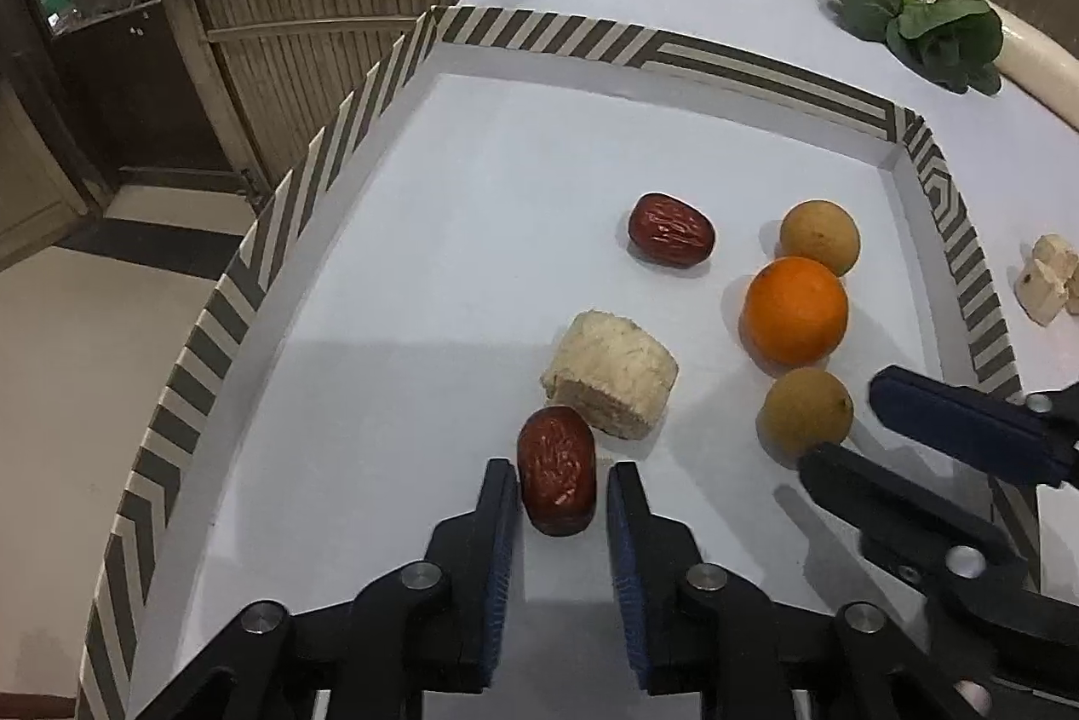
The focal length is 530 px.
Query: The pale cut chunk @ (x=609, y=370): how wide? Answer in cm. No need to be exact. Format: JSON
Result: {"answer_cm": 3}
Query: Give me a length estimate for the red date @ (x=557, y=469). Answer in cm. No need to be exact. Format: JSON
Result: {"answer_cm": 3}
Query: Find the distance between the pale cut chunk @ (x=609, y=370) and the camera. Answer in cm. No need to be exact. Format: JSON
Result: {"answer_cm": 12}
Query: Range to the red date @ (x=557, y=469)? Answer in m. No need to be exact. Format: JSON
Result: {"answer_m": 0.12}
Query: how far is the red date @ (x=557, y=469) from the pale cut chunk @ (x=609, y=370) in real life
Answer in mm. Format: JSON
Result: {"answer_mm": 25}
